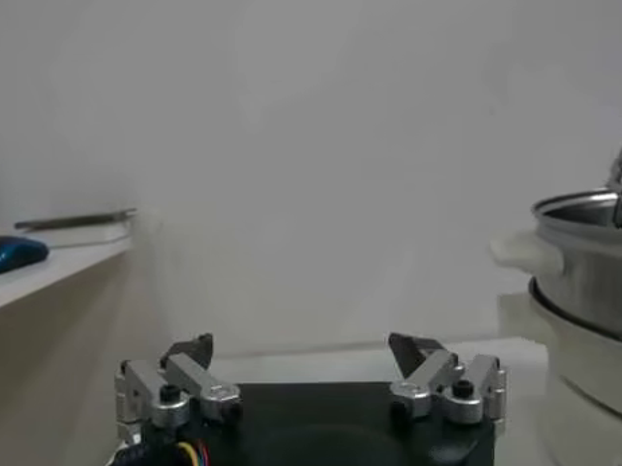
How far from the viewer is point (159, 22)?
2.089ft

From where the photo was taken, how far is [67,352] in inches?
28.17

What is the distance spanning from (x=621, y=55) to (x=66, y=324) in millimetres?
909

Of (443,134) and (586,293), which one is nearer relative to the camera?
(586,293)

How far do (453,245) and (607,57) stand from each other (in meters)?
0.314

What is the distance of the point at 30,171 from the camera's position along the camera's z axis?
2.212 feet

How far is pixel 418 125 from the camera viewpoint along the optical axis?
0.643m

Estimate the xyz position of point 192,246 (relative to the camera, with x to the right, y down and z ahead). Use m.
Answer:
(-0.186, 0.021, 0.682)

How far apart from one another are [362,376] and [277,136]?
35.9 centimetres

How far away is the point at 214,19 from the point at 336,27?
0.176m

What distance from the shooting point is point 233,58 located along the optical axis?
64.0 centimetres

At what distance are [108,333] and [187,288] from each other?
16.2 centimetres

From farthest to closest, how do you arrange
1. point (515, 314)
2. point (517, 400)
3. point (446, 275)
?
point (446, 275)
point (517, 400)
point (515, 314)

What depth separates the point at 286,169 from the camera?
2.163ft

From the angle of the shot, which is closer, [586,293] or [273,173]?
[586,293]

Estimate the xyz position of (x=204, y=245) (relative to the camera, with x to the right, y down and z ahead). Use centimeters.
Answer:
(-16.6, 1.9, 68.1)

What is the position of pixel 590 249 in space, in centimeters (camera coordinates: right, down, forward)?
(18.0, 1.1, 30.0)

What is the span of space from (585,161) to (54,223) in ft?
2.457

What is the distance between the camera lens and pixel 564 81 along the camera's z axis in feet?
2.053

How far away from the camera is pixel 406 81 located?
0.635 m

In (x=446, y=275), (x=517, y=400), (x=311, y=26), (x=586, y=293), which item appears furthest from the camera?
(x=446, y=275)

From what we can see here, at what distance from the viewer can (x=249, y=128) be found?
2.142 ft

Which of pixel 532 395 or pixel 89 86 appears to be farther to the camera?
pixel 89 86
